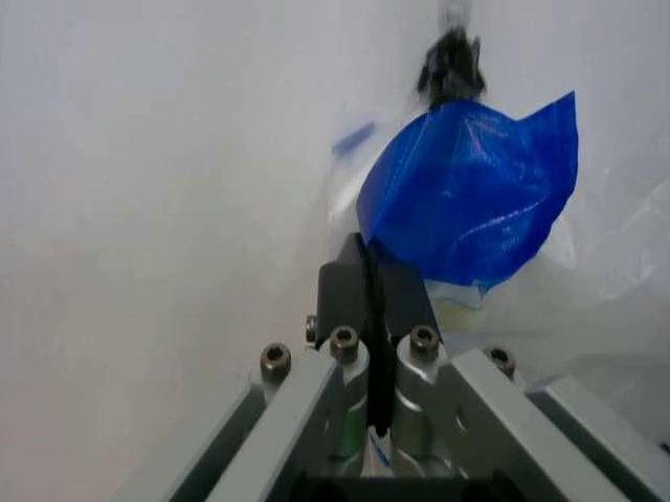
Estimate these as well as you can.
(1) What's the depth of the surface at (262, 109) in this frame?
Solution: Around 42.0 cm.
(2) depth of the surface at (533, 305)
Solution: Around 42.6 cm.
(3) Estimate, in the real 3D scene, the distance from the surface at (203, 374) to the surface at (384, 110).
Solution: Around 36.8 cm.
(4) From the camera, how far is the surface at (616, 269)?
Solution: Around 50.8 cm.
(5) How far back from the lens is the surface at (203, 374)?
Solution: Around 48.4 cm.
(6) depth from camera for the surface at (384, 110)
Solution: Around 43.3 cm.
(7) camera to the surface at (113, 187) distance pls
Solution: Around 42.2 cm.
(8) Given 20 cm, is the surface at (54, 133) nearer the camera than that?
Solution: No.
